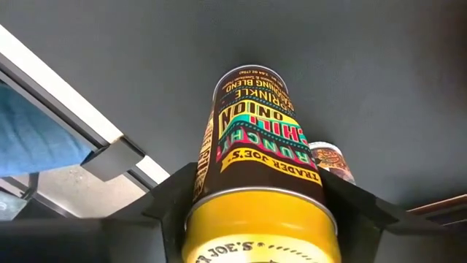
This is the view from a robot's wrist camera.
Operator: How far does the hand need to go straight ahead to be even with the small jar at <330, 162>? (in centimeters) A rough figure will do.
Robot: Around 4 cm
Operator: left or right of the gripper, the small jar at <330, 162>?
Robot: Right
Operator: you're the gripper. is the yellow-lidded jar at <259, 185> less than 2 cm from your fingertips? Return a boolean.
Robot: False
